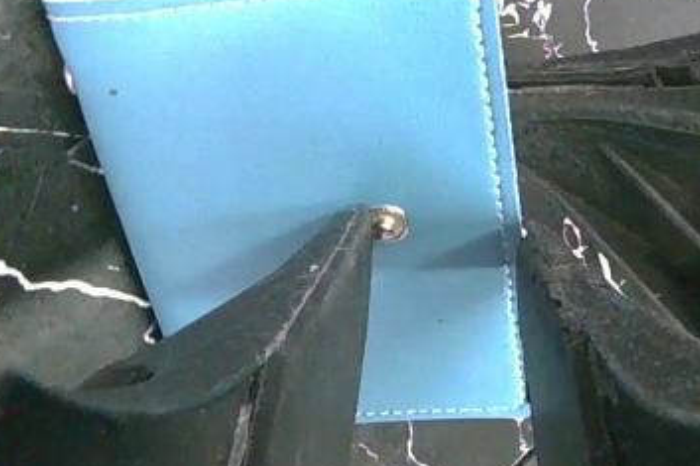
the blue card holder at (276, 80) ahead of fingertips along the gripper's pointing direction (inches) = 0.6
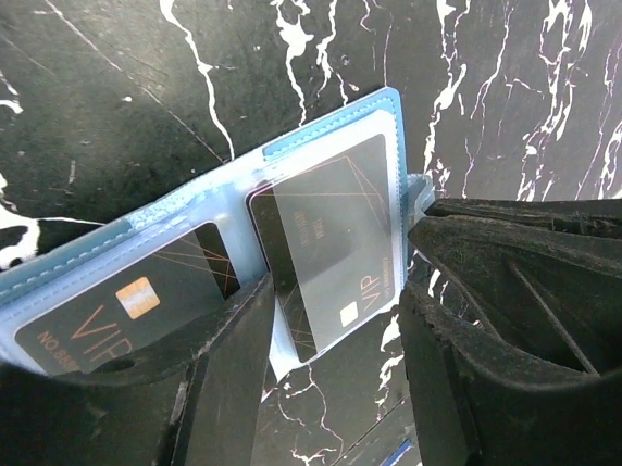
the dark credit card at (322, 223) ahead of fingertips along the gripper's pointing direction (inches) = 0.7
